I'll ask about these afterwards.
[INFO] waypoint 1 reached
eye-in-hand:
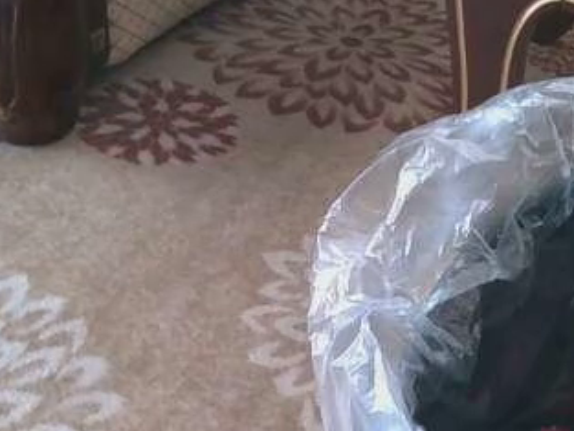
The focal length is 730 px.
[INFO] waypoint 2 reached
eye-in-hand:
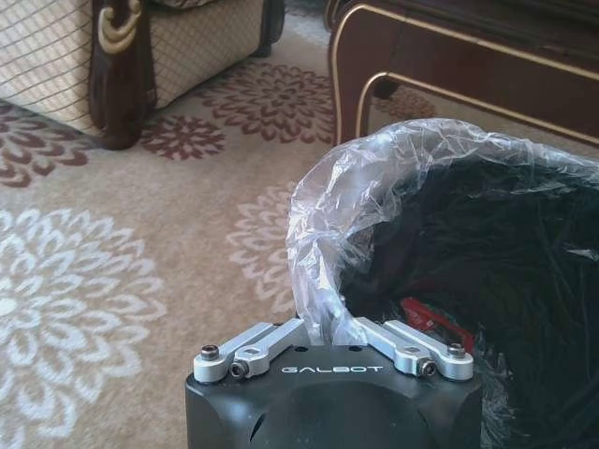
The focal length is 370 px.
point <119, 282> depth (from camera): 24.1 inches
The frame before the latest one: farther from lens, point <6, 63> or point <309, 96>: point <309, 96>
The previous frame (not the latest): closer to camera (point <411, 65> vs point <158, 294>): point <158, 294>
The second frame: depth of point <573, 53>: 21.6 inches
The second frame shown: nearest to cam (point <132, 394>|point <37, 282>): point <132, 394>
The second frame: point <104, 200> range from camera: 29.0 inches
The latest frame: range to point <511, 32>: 21.9 inches
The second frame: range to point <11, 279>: 22.7 inches
